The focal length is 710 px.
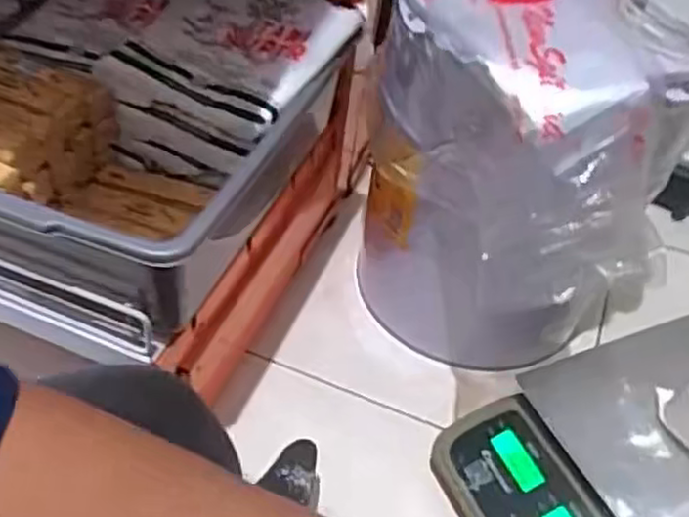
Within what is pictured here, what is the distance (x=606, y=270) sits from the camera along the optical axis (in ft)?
1.764

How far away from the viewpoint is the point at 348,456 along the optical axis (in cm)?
73.4

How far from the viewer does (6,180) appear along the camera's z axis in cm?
51.6

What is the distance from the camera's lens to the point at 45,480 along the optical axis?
334 mm

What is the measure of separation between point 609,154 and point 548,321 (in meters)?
0.298

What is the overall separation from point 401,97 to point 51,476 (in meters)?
0.440

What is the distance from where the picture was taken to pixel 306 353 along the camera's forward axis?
2.646 feet

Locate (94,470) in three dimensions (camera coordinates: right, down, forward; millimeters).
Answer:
(-125, 106, 342)

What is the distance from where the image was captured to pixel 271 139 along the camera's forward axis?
587 mm

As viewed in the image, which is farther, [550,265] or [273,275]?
[273,275]

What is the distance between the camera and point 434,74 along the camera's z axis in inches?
23.25

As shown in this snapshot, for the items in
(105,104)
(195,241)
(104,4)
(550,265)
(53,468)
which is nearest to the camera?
(53,468)

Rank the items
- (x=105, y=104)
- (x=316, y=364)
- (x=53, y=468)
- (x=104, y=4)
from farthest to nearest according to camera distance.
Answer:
(x=316, y=364) → (x=104, y=4) → (x=105, y=104) → (x=53, y=468)

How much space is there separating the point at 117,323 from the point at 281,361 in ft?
0.903

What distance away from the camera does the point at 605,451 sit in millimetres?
609

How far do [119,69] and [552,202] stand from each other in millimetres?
370

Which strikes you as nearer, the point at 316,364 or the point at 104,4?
the point at 104,4

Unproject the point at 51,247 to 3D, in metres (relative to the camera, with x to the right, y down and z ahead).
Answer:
(-0.232, -0.009, 0.547)

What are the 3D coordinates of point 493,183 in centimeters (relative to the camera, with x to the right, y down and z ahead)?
(11.2, -5.7, 55.4)

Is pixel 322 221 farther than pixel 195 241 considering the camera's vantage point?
Yes

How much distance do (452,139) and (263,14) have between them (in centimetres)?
21.6

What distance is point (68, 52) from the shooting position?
0.621 m

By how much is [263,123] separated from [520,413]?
1.131 ft
